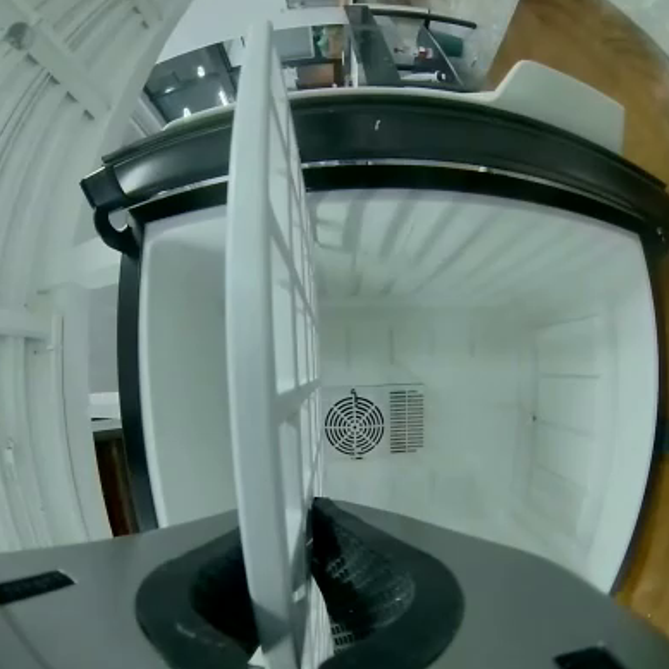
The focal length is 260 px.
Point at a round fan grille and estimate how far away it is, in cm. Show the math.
Location: (353, 422)
Edge pixels: (339, 449), (370, 401)
Span in the image = √((370 - 339)² + (449 - 401)²) = 57 px
Actual span ≈ 7.7 cm
Distance from the camera = focal length · actual span / span in the image = 260 · 7.7 / 57 = 35.1 cm
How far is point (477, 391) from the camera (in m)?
0.325
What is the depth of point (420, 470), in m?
0.337
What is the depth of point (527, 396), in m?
0.309
